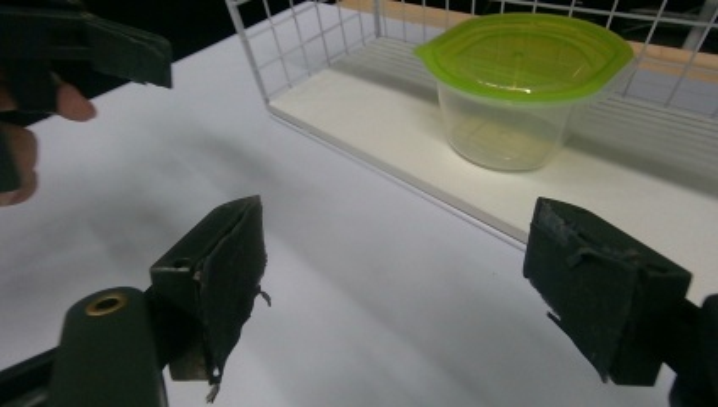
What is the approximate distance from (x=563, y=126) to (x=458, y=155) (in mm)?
66

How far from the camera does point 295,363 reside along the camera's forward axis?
17.9cm

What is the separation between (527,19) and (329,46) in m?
0.245

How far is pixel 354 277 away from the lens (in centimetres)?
20.9

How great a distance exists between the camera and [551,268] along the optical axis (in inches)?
3.03

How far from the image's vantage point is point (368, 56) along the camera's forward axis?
36.6cm

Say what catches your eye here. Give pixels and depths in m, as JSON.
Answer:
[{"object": "lime-green lid", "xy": [520, 80], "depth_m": 0.198}]

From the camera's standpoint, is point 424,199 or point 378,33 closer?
point 424,199

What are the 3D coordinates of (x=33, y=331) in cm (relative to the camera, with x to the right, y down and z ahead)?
(-18.8, 7.4, 21.2)

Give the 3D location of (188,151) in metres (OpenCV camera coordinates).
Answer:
(-0.147, -0.045, 0.319)

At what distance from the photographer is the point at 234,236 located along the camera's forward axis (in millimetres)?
79

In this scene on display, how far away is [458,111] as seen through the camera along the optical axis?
0.697 ft

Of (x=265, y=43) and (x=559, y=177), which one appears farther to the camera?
(x=265, y=43)

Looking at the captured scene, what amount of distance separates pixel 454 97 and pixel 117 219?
9.89 inches

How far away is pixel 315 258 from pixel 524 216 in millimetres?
122

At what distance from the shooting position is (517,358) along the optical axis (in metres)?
0.167

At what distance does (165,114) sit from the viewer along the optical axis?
1.223 ft

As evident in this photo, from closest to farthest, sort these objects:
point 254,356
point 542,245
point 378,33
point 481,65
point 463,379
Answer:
point 542,245, point 463,379, point 254,356, point 481,65, point 378,33
